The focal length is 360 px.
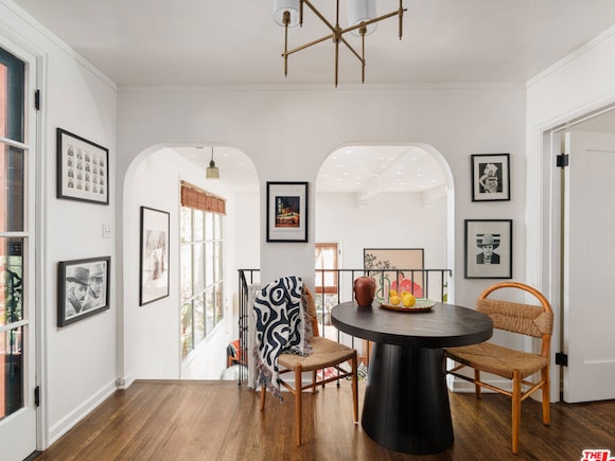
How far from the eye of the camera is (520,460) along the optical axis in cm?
197

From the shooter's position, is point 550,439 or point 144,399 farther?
point 144,399

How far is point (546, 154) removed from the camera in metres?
2.75

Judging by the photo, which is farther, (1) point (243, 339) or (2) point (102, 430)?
(1) point (243, 339)

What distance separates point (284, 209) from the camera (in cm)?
289

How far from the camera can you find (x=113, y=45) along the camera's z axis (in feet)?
7.49

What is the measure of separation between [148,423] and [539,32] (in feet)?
11.4

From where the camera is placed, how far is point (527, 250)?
286cm

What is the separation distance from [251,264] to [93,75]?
20.9 ft

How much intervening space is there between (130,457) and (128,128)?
2345mm

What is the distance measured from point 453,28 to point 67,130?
2469mm

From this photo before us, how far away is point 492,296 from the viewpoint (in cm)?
293

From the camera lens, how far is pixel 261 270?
113 inches

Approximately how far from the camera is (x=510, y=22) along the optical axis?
210 centimetres

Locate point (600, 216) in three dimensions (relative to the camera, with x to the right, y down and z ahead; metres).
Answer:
(2.16, -0.10, 2.70)

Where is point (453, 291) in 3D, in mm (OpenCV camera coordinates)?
(1175, 499, 2916)

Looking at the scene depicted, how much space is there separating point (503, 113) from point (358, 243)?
18.2 feet

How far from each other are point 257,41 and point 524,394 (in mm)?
2715

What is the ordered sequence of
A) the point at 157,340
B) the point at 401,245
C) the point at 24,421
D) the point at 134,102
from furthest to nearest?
the point at 401,245 > the point at 157,340 > the point at 134,102 > the point at 24,421

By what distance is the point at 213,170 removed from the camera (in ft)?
13.9

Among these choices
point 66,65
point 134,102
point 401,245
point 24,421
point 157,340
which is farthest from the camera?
point 401,245

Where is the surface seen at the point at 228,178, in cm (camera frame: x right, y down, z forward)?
(-147, -96, 662)

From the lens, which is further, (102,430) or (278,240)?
(278,240)
